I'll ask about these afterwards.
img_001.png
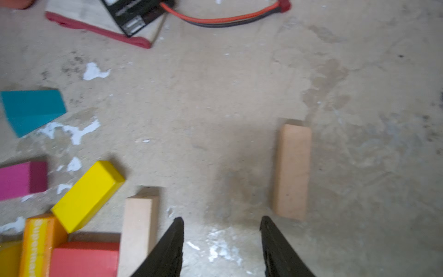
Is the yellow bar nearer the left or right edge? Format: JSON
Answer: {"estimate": "left"}
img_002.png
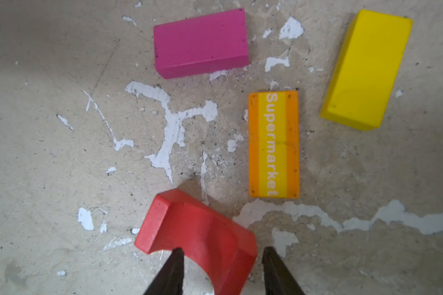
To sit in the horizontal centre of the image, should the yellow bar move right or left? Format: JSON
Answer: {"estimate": "left"}
